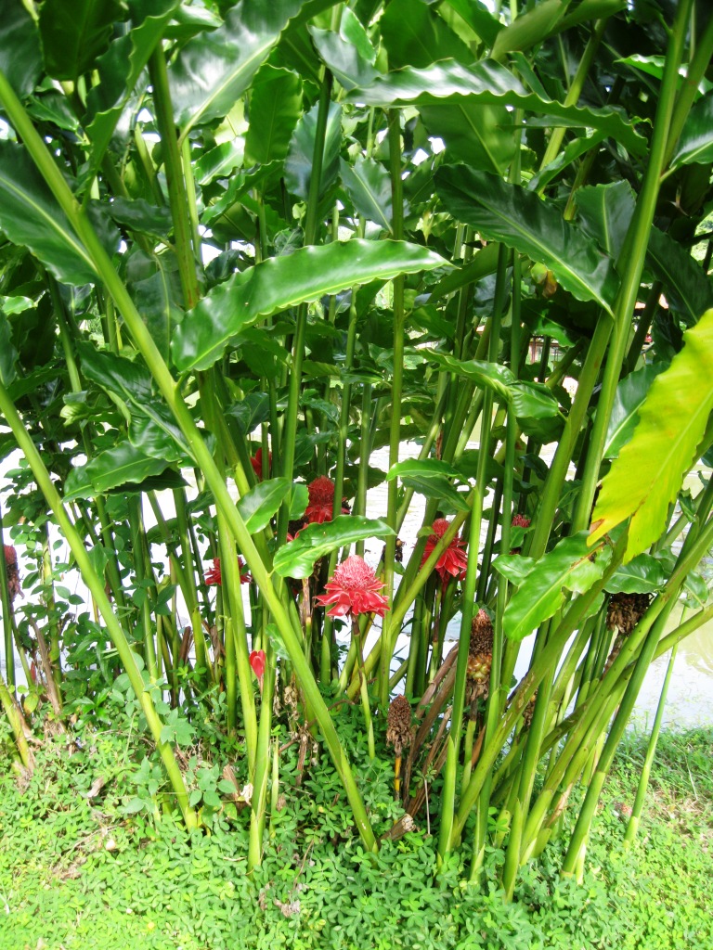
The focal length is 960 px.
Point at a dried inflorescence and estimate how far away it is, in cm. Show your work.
Position in the image: (479, 660)
Opposite edges: (473, 714), (484, 609)
Size in the image = √((484 − 473)² + (714 − 609)²) = 106 px
Real size ≈ 20.9 cm
Depth = focal length × real size ÷ size in the image = 960 × 20.9 ÷ 106 = 189.3 cm
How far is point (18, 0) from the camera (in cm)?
148.2
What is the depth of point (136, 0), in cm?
140.8
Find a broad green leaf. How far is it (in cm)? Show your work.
Position in the image: (491, 94)
Opposite edges: (352, 91), (645, 140)
Size in the image = √((645 − 352)² + (140 − 91)²) = 297 px
Real size ≈ 43.4 cm
Depth = focal length × real size ÷ size in the image = 960 × 43.4 ÷ 297 = 140.3 cm
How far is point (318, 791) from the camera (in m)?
2.154
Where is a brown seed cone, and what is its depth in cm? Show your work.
Position in the image: (398, 724)
Opposite edges: (396, 755), (400, 697)
Size in the image = √((400 − 396)² + (755 − 697)²) = 58 px
Real size ≈ 12.7 cm
Depth = focal length × real size ÷ size in the image = 960 × 12.7 ÷ 58 = 210.2 cm
